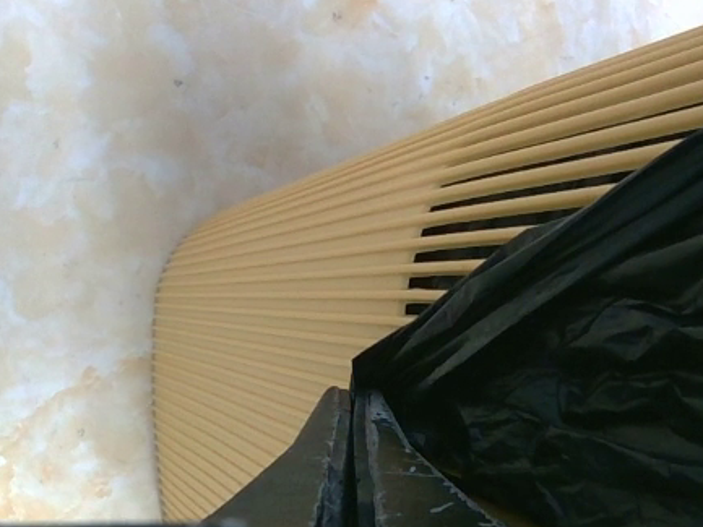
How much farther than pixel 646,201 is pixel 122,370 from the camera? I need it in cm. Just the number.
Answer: 18.0
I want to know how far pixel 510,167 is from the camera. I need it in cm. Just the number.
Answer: 17.6
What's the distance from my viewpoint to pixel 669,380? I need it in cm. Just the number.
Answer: 12.7
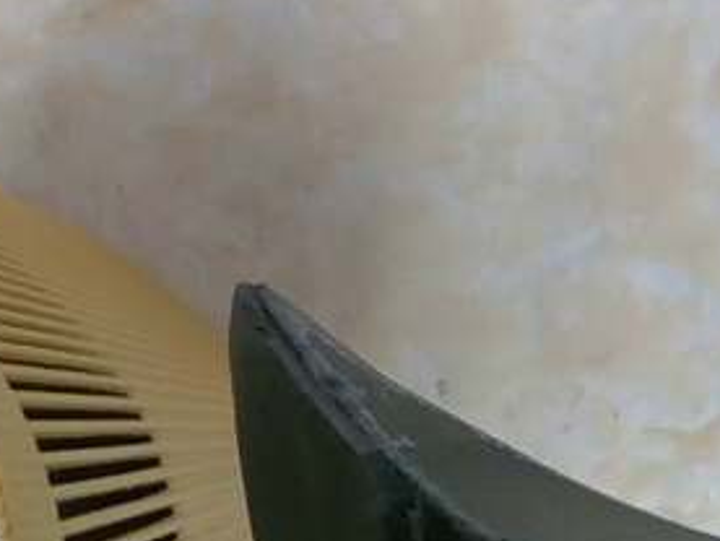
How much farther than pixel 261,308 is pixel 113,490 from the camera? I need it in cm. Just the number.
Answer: 8.5
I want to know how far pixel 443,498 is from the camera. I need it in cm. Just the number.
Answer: 8.6
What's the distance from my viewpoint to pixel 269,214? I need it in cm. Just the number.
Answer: 47.7
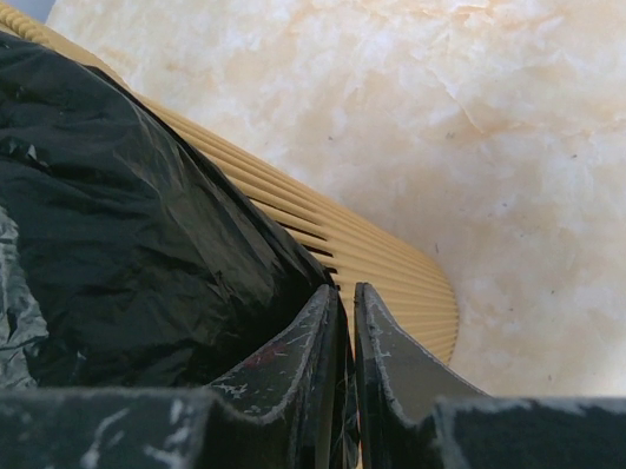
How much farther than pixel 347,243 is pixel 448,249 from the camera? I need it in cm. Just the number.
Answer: 13.2
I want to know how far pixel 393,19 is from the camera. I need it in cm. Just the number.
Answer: 40.6
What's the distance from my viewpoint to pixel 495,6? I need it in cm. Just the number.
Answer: 36.4
